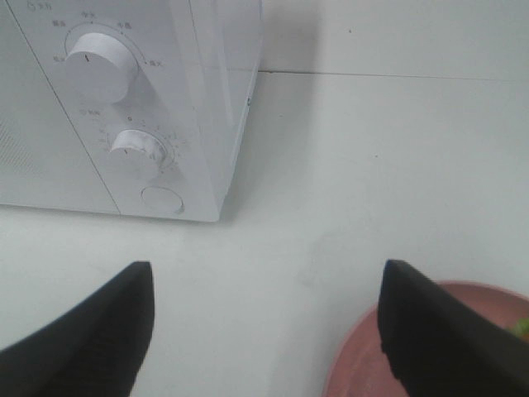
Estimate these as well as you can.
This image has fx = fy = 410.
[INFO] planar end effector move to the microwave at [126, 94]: Left 0.080m and up 0.033m
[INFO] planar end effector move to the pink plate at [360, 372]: Right 0.069m and down 0.155m
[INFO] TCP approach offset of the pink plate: 0.121m
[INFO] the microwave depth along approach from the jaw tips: 0.150m
